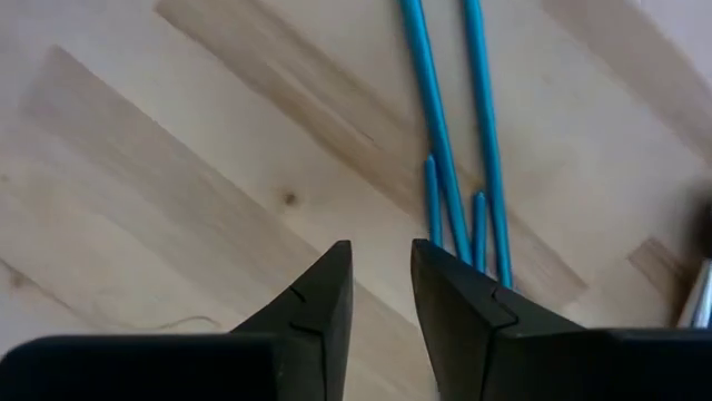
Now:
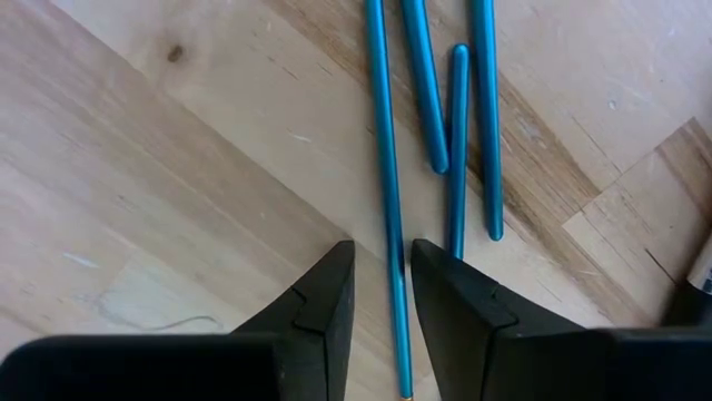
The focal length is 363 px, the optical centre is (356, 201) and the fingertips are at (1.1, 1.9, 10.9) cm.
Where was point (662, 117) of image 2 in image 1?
[629, 236]
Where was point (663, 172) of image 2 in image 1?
[637, 274]
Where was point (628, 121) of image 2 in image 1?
[603, 239]
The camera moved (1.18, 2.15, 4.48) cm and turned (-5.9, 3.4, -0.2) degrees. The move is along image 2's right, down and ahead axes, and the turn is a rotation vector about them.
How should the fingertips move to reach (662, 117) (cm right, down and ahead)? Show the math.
Match in image 1: (629, 236)
Lens distortion: small
With the camera's turn undone = (629, 236) rotated by (5.9, -3.4, 0.2) degrees = (595, 199)
Shift in y = 199 - 117 = 82 px
Pixels from centre = 199 - 201 = -2 px
Depth = (focal length * move down - pixels from centre * move ahead) / shift = (363 * 2.15 - (-2) * 4.48) / 82 = (780.45 - (-8.96)) / 82 = 789.41 / 82 = 9.6 cm
Right of the camera = (x - centre x) * depth / focal length = (662 - 356) * 9.6 / 363 = 8.1 cm
Down from the camera = (y - centre y) * depth / focal length = (117 - 201) * 9.6 / 363 = -2.2 cm
From the fingertips = (right, down, depth) - fingertips = (8.1, -2.2, 9.6) - (1.1, 1.9, 10.9) = (7.0, -4.1, -1.3) cm
Between the fingers? no
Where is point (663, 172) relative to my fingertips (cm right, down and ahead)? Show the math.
Match in image 1: (637, 274)
Lens distortion: small
With the camera's turn undone = (637, 274) rotated by (5.9, -3.4, 0.2) degrees = (600, 234)
Shift in x = 600 - 663 = -63 px
Pixels from centre = 600 - 356 = 244 px
Depth = (focal length * move right - pixels from centre * move ahead) / shift = (363 * 1.18 - 244 * 4.48) / (-63) = (428.34 - 1093.12) / (-63) = -664.78 / (-63) = 10.6 cm
Right of the camera = (x - centre x) * depth / focal length = (663 - 356) * 10.6 / 363 = 9.0 cm
Down from the camera = (y - centre y) * depth / focal length = (172 - 201) * 10.6 / 363 = -0.8 cm
From the fingertips = (right, down, depth) - fingertips = (9.0, -0.8, 10.6) - (1.1, 1.9, 10.9) = (7.9, -2.7, -0.3) cm
Between the fingers? no
